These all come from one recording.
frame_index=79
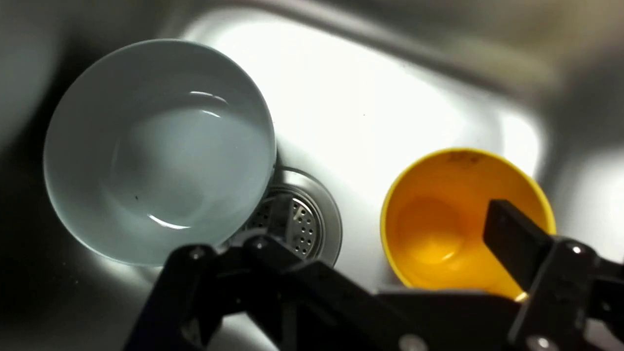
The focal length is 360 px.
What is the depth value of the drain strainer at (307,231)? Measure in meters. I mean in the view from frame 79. 0.332
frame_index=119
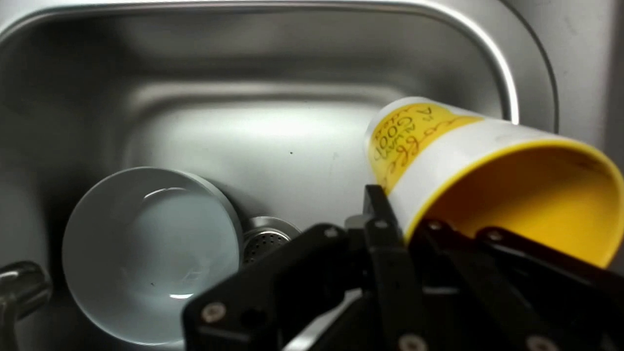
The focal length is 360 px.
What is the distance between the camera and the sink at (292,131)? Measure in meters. 0.411
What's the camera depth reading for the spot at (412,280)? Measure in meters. 0.092
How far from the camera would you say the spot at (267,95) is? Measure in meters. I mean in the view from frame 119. 0.408
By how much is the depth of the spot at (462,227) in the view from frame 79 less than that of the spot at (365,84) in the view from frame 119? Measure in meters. 0.077
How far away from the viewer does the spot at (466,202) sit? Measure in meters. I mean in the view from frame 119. 0.185
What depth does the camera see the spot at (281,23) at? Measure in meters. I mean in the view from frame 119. 0.286
